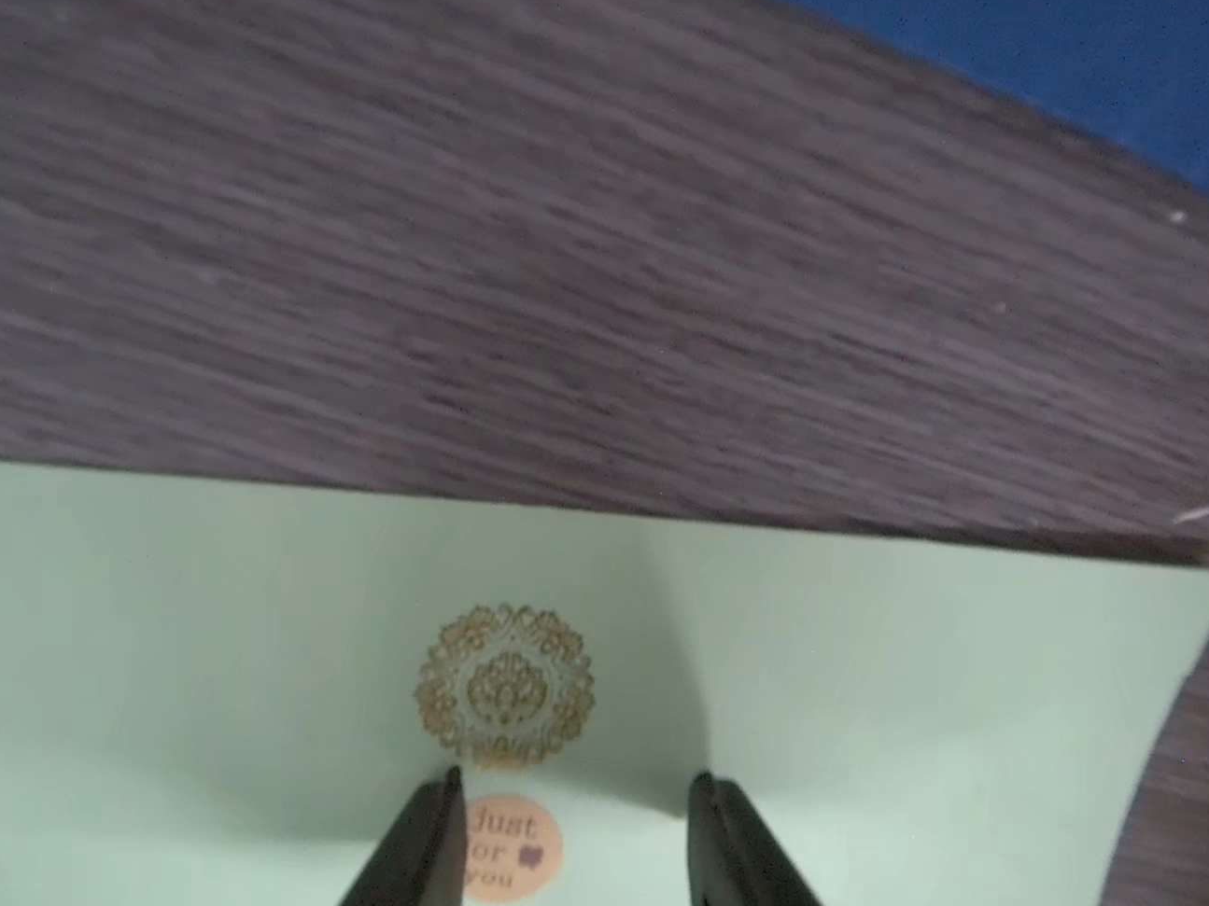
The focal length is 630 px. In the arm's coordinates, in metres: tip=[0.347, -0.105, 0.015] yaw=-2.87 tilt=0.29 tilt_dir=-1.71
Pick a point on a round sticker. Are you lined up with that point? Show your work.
Round sticker: at (513, 850)
Where the gripper would land: (559, 808)
Offset right in the picture ≈ -0.007 m
Offset up in the picture ≈ -0.006 m
Picture right, in the arm's axes = (cos(yaw), sin(yaw)) = (cos(-2.87), sin(-2.87)) = (-0.963, -0.268)
Picture up, in the arm's axes = (-sin(yaw), cos(yaw)) = (0.268, -0.963)
Move = offset right * picture right + offset up * picture up = -0.007 * (-0.963, -0.268) + (-0.006) * (0.268, -0.963) = (0.005, 0.008) m
New position = tip + move = (0.347, -0.105) + (0.005, 0.008) = (0.352, -0.097) m
Distance to move = sqrt(0.005^2 + 0.008^2) = 0.009 m
Lined up (within 0.02 m)? 0.009 < 0.02, so yes
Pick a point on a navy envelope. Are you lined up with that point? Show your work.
Navy envelope: at (1108, 55)
Where the gripper would land: (559, 808)
Offset right in the picture ≈ 0.072 m
Offset up in the picture ≈ 0.100 m
Picture right, in the arm's axes = (cos(yaw), sin(yaw)) = (cos(-2.87), sin(-2.87)) = (-0.963, -0.268)
Picture up, in the arm's axes = (-sin(yaw), cos(yaw)) = (0.268, -0.963)
Move = offset right * picture right + offset up * picture up = 0.072 * (-0.963, -0.268) + 0.100 * (0.268, -0.963) = (-0.043, -0.116) m
New position = tip + move = (0.347, -0.105) + (-0.043, -0.116) = (0.304, -0.221) m
Distance to move = sqrt((-0.043)^2 + (-0.116)^2) = 0.124 m
Lined up (within 0.02 m)? 0.124 >= 0.02, so no
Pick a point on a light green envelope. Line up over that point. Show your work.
Light green envelope: at (42, 703)
Where the gripper would land: (559, 808)
Offset right in the picture ≈ -0.071 m
Offset up in the picture ≈ 0.023 m
Picture right, in the arm's axes = (cos(yaw), sin(yaw)) = (cos(-2.87), sin(-2.87)) = (-0.963, -0.268)
Picture up, in the arm's axes = (-sin(yaw), cos(yaw)) = (0.268, -0.963)
Move = offset right * picture right + offset up * picture up = -0.071 * (-0.963, -0.268) + 0.023 * (0.268, -0.963) = (0.075, -0.003) m
New position = tip + move = (0.347, -0.105) + (0.075, -0.003) = (0.422, -0.108) m
Distance to move = sqrt(0.075^2 + (-0.003)^2) = 0.075 m
Lined up before the move (within 0.02 m)? 0.075 >= 0.02, so no
